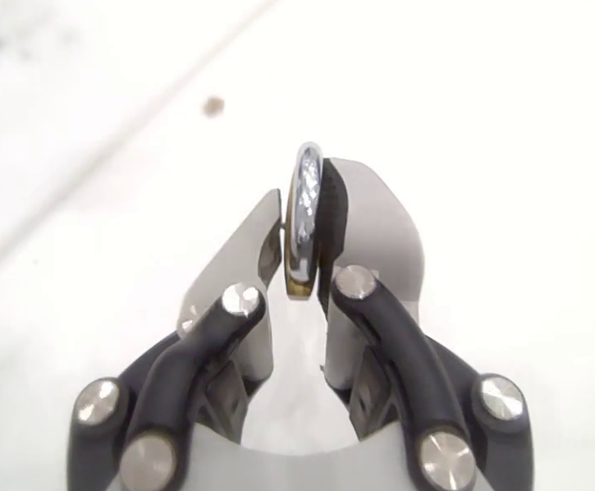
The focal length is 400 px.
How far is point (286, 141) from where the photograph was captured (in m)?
0.209

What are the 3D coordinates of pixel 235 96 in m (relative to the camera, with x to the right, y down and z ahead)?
(-0.036, -0.084, 0.216)

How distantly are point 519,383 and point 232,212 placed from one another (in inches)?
6.13

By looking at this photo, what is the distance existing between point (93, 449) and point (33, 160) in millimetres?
191

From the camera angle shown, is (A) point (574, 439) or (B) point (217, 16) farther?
(B) point (217, 16)

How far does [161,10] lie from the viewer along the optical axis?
9.11 inches

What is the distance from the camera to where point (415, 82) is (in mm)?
217

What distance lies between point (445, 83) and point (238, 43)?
125mm

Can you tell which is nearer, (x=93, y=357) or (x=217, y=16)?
(x=93, y=357)

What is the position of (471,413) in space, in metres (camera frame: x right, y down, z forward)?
(0.031, 0.030, 0.071)

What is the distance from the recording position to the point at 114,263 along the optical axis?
0.194 metres

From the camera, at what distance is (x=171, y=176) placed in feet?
0.672

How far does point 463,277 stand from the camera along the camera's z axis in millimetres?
190

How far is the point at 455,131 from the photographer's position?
20.9 cm

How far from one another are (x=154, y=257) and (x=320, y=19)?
17.1cm

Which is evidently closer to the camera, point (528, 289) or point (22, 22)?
point (528, 289)

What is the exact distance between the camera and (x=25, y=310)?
18.9 centimetres

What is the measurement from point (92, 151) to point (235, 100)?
0.266 feet

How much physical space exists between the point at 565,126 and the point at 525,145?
0.029m

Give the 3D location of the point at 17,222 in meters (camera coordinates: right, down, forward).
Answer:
(-0.141, -0.011, 0.199)

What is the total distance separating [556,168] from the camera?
20.3 cm
